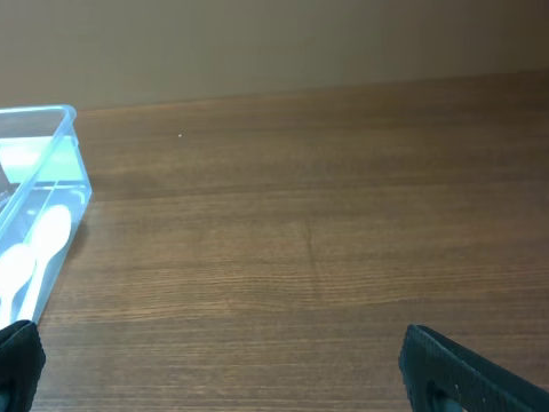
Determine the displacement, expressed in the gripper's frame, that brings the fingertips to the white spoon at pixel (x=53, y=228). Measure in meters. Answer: 0.164 m left, 0.098 m down, 0.244 m forward
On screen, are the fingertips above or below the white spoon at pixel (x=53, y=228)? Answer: below
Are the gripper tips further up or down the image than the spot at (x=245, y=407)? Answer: up
